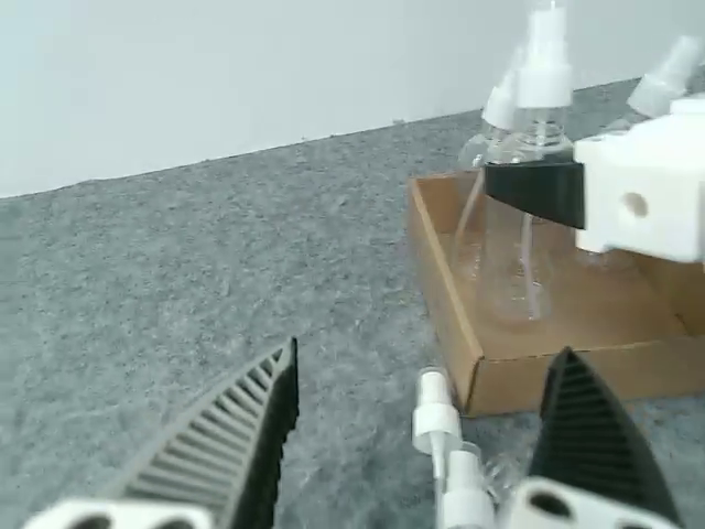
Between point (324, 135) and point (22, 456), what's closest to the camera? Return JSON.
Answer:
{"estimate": "point (22, 456)"}
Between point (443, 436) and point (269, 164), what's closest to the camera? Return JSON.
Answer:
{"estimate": "point (443, 436)"}
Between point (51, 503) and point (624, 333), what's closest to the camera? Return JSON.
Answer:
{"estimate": "point (51, 503)"}
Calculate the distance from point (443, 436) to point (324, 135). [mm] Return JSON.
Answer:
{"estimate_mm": 347}
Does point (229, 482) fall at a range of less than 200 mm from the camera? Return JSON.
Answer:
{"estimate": true}
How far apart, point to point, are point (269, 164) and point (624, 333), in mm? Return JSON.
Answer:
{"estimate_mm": 324}
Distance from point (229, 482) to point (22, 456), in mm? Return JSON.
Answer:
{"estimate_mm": 242}
